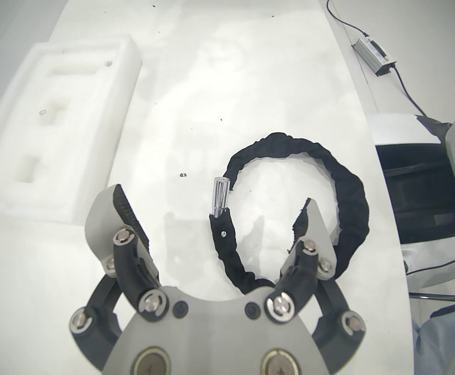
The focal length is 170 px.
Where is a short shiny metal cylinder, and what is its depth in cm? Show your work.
Position in the image: (219, 197)
Edge pixels: (218, 217), (222, 177)
Apparent size = √((222 - 218)² + (217 - 177)²) = 40 px
Physical size ≈ 4.7 cm
Distance from the camera = focal length · physical size / apparent size = 170 · 4.7 / 40 = 20.0 cm
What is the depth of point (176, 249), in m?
0.22
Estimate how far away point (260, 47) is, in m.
0.30
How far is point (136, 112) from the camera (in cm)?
27.1
